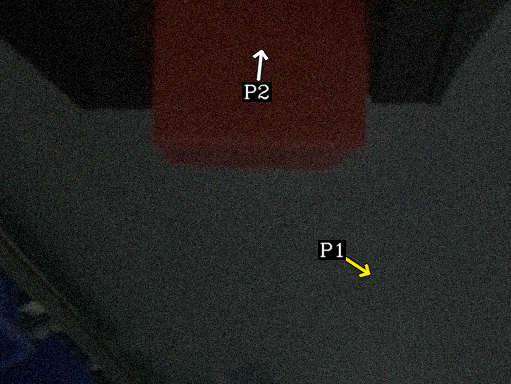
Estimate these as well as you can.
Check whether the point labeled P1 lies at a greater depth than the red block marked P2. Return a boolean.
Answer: True
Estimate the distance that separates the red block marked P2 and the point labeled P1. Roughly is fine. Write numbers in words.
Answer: One hundred forty-four centimetres.
